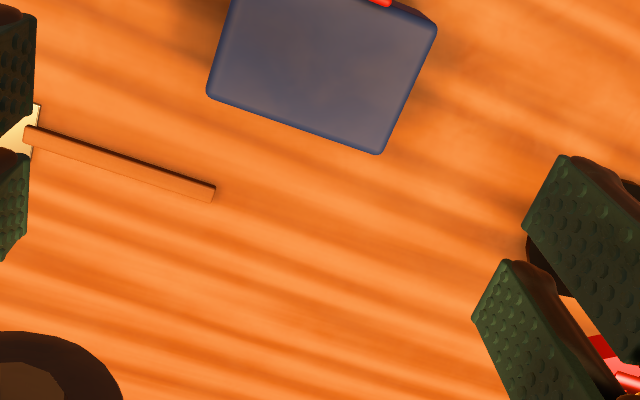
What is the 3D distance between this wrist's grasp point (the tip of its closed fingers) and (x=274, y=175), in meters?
0.299

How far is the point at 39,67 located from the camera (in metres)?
0.384

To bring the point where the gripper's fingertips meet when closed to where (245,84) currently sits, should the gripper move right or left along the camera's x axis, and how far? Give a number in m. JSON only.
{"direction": "left", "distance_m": 0.038}

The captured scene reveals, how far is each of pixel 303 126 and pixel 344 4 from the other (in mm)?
77

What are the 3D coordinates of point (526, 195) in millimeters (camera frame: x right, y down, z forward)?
(162, -4, 441)

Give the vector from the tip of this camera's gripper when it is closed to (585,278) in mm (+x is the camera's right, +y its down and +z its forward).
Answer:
(59, 17, -17)

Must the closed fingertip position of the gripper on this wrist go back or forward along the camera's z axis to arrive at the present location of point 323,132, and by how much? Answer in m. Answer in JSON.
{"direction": "forward", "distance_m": 0.225}

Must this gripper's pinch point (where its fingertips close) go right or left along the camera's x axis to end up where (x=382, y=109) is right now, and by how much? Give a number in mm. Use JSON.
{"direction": "right", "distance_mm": 45}

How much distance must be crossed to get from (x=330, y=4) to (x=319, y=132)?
0.253 ft

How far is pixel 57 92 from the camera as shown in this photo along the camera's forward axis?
0.392 m

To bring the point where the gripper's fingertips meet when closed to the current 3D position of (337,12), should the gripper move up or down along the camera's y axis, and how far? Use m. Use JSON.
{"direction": "up", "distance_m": 0.105}

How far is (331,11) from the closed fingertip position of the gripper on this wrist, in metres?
0.219

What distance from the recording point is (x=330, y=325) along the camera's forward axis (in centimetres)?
49.3

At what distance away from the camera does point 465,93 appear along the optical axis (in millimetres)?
402

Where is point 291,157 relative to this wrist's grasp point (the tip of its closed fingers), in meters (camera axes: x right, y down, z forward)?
(-0.015, -0.030, 0.291)

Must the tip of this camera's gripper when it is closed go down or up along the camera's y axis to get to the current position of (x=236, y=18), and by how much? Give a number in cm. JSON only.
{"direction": "up", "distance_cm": 10.2}

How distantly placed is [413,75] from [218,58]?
0.117 meters

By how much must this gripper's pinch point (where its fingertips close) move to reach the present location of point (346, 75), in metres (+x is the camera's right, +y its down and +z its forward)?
(0.023, -0.073, 0.209)

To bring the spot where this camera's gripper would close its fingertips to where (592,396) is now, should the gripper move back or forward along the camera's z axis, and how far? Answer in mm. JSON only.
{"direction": "back", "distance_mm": 24}

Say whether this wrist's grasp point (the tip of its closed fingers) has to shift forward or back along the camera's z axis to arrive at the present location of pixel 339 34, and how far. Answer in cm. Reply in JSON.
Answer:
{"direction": "forward", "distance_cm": 19.8}
